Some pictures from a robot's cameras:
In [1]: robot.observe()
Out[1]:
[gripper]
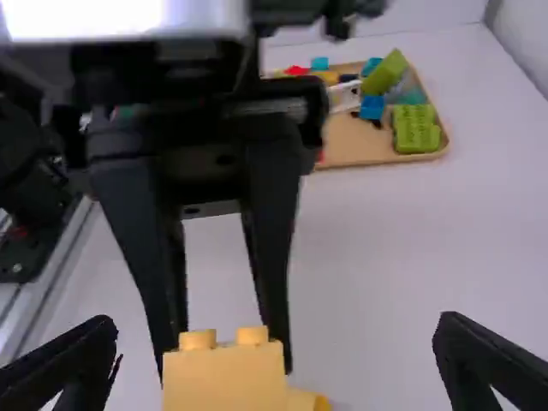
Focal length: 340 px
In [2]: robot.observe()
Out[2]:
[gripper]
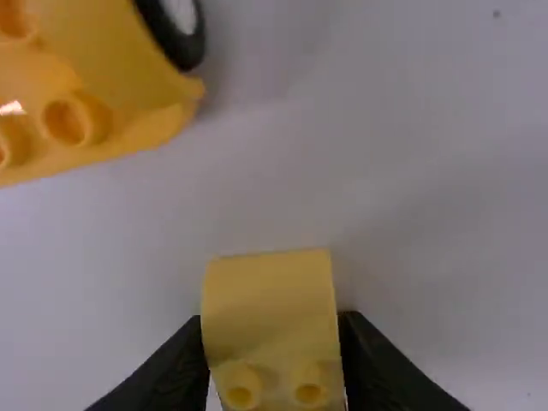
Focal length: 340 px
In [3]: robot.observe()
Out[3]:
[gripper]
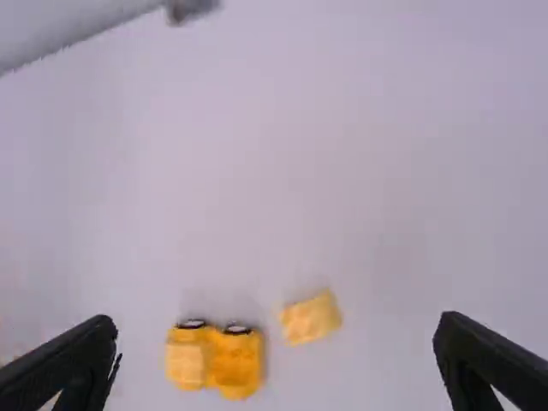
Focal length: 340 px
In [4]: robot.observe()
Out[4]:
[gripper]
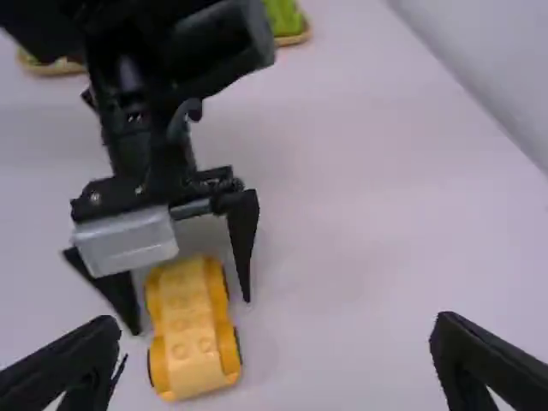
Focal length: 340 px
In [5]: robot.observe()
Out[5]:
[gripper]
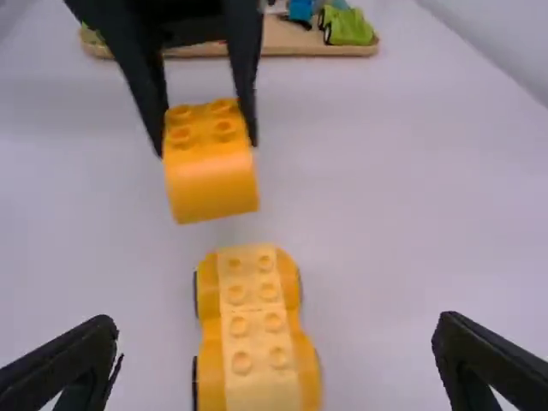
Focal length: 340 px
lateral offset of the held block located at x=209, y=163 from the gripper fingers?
1 inch to the left.

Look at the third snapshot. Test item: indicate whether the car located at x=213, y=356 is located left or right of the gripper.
Left for the car located at x=213, y=356.

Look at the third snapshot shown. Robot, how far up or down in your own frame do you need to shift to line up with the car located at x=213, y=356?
Offset is 7 inches down.

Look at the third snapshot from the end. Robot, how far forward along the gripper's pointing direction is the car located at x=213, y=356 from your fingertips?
Something like 6 inches.

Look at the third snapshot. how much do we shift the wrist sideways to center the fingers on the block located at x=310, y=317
Around 1 inch to the right.

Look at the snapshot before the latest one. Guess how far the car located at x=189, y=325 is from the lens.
It's about 9 inches away.

